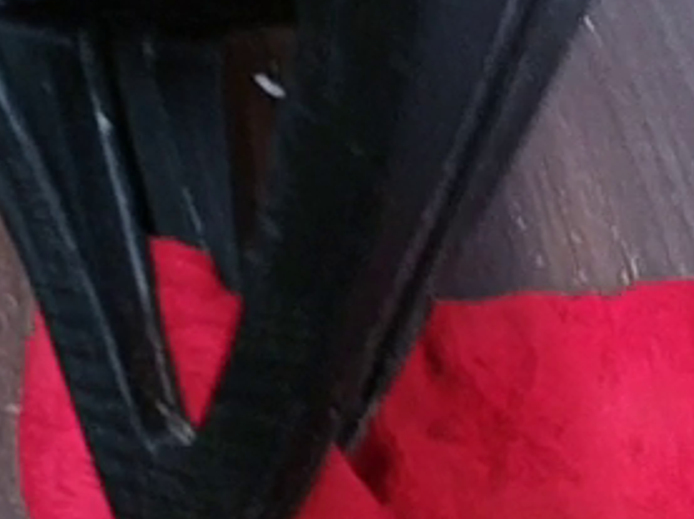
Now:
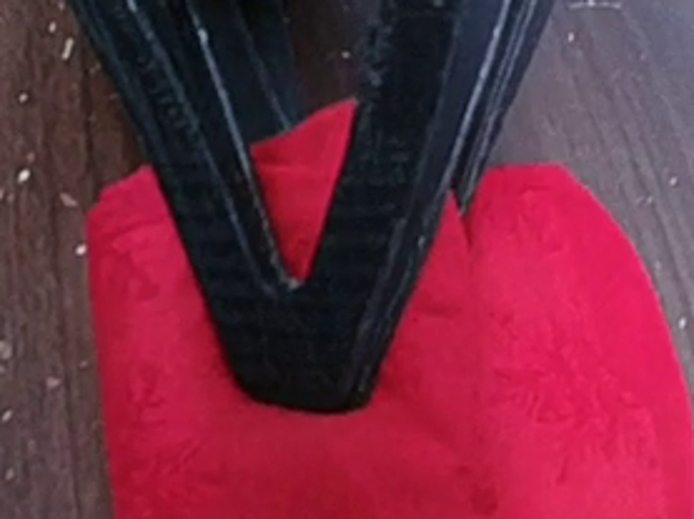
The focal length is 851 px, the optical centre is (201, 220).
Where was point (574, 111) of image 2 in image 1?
[592, 103]
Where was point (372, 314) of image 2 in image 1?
moved
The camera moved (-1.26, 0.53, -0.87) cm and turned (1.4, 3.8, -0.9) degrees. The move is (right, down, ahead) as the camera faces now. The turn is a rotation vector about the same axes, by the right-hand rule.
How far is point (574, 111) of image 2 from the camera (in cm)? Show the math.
Match in image 1: (592, 103)
Lens distortion: too large to triangulate
Estimated depth ≈ 16.8 cm
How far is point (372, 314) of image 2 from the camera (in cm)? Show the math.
Match in image 1: it moved, so can't triangulate
Estimated depth ≈ 9.7 cm
